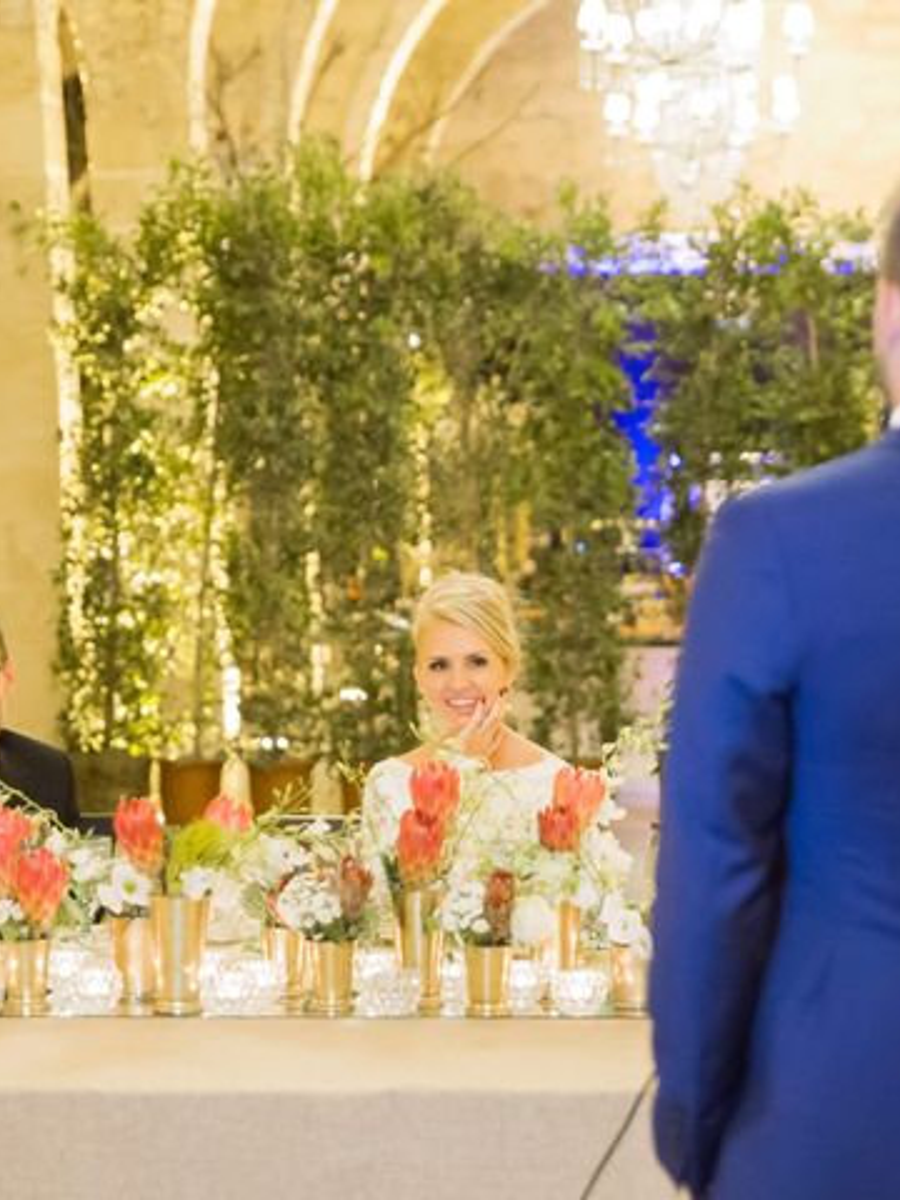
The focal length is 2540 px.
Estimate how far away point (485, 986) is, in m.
3.76
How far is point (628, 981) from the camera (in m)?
3.78
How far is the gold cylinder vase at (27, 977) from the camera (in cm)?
387.1
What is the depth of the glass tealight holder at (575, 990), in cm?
374.8
